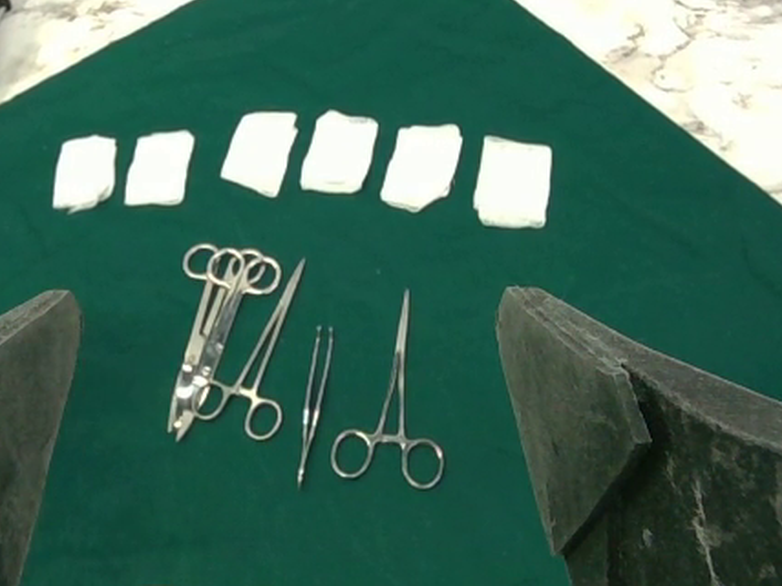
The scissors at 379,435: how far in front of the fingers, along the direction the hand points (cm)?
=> 9.1
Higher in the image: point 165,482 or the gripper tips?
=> the gripper tips
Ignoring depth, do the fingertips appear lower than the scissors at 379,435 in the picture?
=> no
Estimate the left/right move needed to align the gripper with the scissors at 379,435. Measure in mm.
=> right: 44
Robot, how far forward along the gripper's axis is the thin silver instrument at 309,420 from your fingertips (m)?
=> 0.104
